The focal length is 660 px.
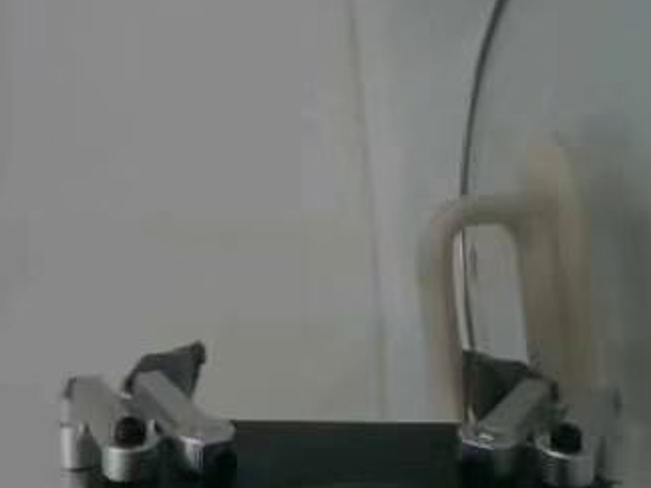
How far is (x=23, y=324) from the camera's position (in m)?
0.50

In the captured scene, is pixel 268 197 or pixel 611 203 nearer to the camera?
pixel 611 203

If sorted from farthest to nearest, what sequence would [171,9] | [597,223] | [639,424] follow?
[171,9] > [597,223] > [639,424]

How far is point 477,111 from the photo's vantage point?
0.31m

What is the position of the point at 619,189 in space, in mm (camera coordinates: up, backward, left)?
(18, -217, -96)

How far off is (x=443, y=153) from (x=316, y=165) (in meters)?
0.18

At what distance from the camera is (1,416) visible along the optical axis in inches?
19.74

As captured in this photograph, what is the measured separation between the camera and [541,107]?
0.841ft

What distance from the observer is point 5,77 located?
48.7 cm

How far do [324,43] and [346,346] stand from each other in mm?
250

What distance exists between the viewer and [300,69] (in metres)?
0.53

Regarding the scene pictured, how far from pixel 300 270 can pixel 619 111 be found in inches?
14.02

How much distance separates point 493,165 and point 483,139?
0.051 ft

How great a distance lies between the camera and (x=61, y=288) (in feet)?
1.66

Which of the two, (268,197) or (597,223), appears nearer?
(597,223)

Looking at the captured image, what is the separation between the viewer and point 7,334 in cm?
49.9

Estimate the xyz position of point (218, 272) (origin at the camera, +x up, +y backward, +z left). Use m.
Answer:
(-0.022, -0.529, 0.086)

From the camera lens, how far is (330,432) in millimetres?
170

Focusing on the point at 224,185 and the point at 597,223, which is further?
the point at 224,185

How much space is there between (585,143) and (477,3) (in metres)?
0.10

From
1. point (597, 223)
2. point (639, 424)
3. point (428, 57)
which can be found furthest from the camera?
point (428, 57)

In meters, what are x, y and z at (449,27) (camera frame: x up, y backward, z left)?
(0.115, -0.345, -0.065)

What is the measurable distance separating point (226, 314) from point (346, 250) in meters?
0.11
